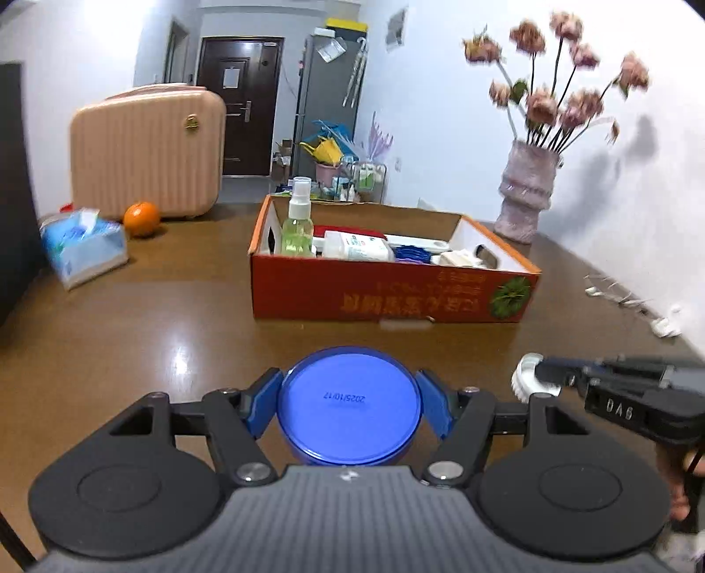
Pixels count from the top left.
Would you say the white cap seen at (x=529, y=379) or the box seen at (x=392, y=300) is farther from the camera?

box

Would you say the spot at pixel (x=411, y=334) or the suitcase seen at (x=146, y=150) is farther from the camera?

suitcase seen at (x=146, y=150)

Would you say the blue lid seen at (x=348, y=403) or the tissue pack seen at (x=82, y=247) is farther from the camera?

tissue pack

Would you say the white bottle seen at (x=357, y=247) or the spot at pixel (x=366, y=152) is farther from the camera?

spot at pixel (x=366, y=152)

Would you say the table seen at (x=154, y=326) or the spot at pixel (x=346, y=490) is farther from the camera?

table seen at (x=154, y=326)

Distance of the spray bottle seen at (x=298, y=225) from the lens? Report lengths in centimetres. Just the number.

32.3

